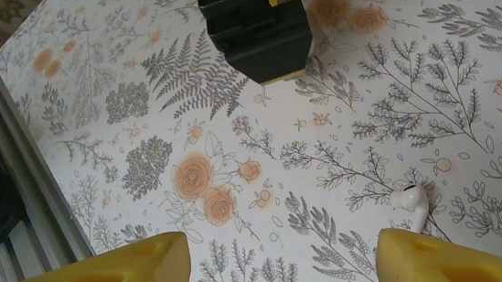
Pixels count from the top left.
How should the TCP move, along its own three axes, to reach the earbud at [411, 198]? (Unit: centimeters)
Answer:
right: 8, down: 7 and forward: 11
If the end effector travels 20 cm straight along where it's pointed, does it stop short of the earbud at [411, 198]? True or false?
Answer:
False.
